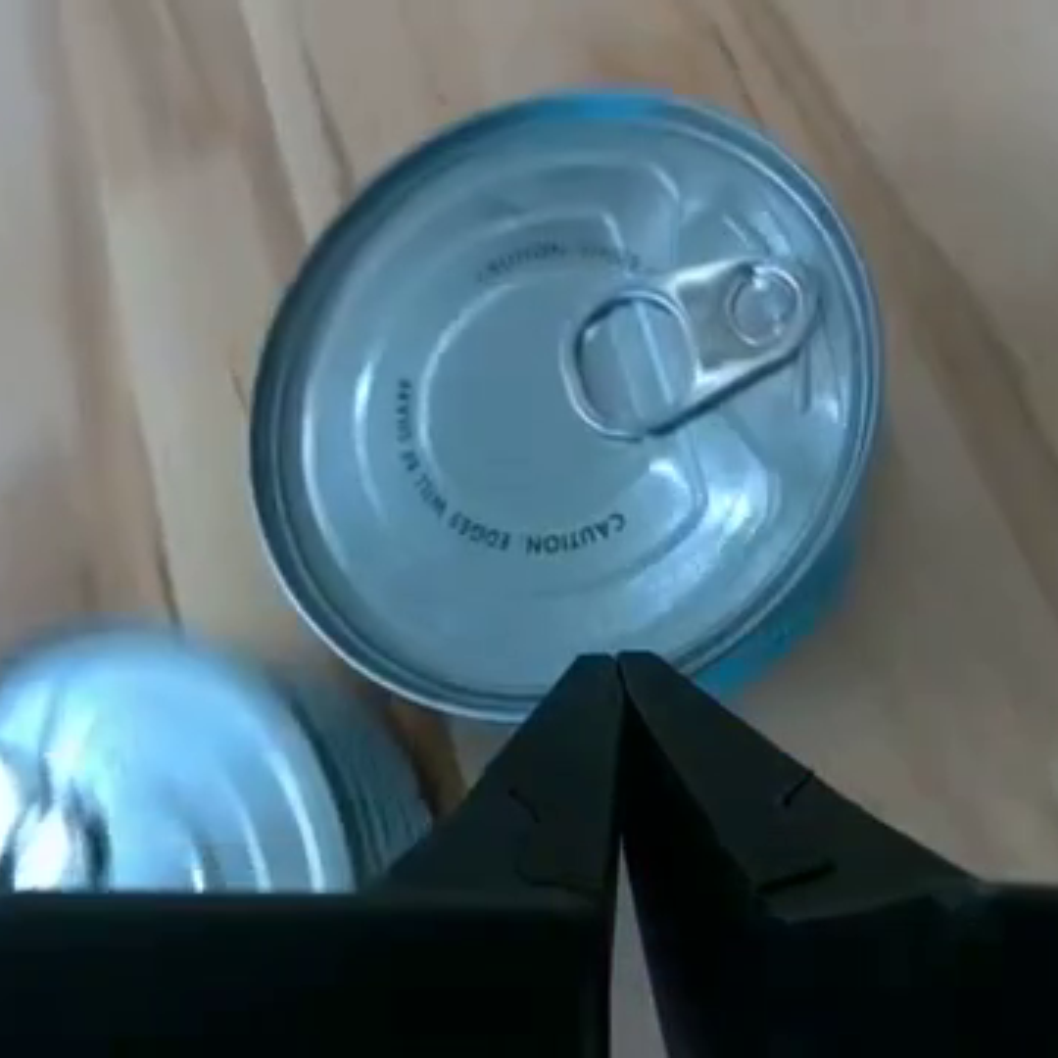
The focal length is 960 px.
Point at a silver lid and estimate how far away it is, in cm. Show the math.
Location: (562, 412)
Edge pixels: (254, 407), (877, 407)
Size in the image = 877 - 254 = 623 px
Actual size: about 8.2 cm
Depth = focal length * actual size / size in the image = 960 * 8.2 / 623 = 12.6 cm
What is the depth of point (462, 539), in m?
0.125
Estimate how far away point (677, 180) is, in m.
0.122
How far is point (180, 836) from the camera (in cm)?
11.9
